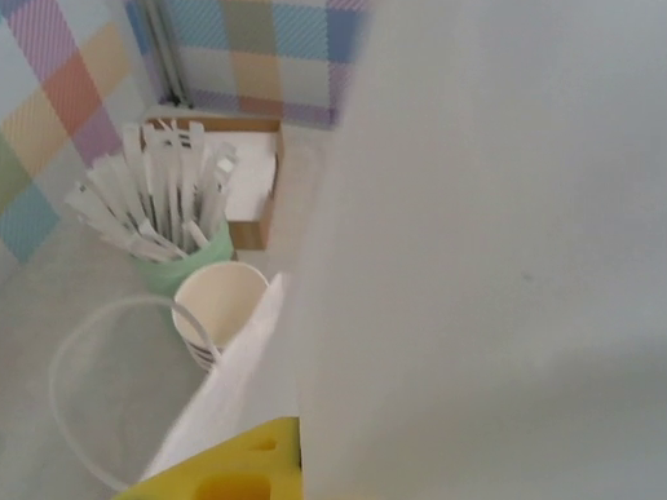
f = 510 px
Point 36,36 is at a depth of 0.626m.
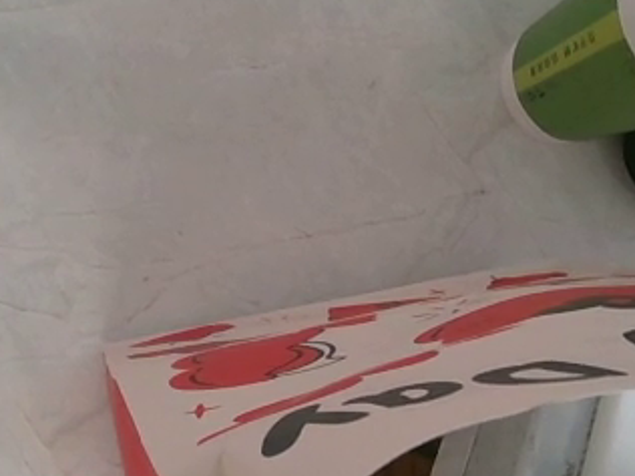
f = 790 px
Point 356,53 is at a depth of 0.383m.
